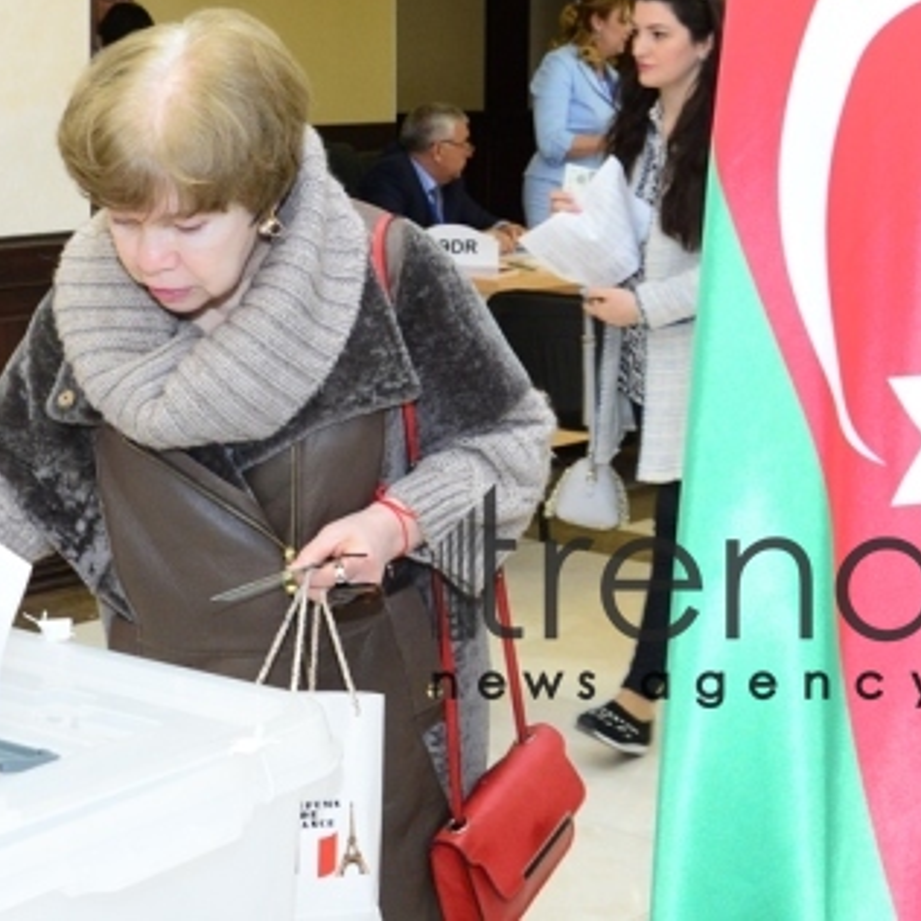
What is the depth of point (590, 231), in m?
3.734
